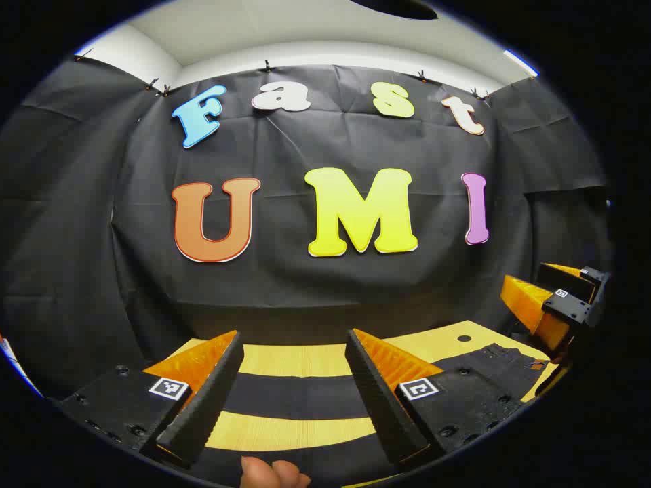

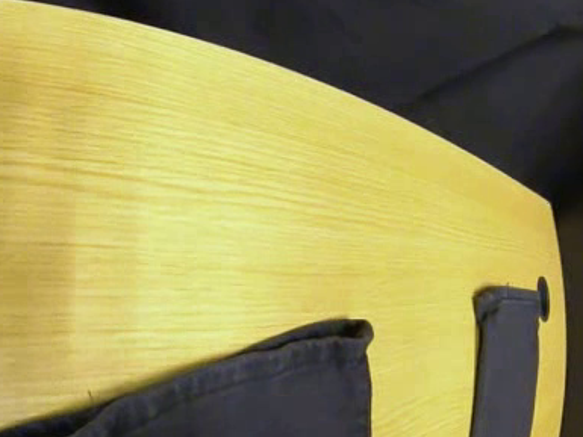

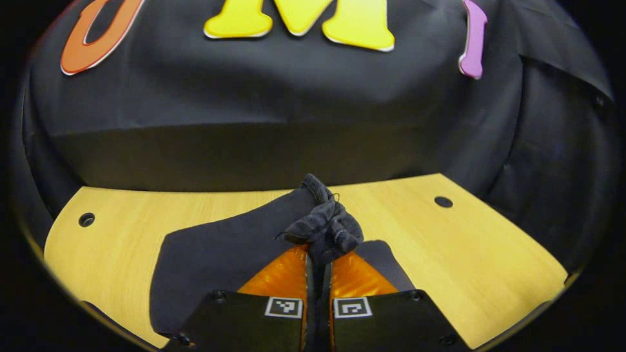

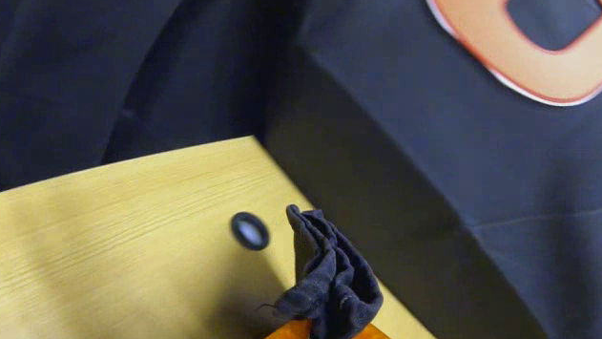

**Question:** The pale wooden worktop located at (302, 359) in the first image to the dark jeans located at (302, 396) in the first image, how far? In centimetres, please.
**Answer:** 17.4

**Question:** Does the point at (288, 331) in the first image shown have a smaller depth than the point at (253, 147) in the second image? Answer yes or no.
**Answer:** no

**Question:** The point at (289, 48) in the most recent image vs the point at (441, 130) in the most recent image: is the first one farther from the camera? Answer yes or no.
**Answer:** yes

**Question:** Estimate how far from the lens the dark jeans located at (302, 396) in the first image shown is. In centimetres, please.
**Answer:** 35.5

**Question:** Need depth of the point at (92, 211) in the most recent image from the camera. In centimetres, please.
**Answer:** 26.7

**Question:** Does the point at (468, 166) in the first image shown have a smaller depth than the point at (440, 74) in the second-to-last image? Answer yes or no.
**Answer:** no

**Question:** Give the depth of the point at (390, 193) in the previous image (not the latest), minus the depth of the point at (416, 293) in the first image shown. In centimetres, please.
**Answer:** -14.8

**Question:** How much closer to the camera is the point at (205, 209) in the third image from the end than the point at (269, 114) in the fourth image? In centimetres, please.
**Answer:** 28.2

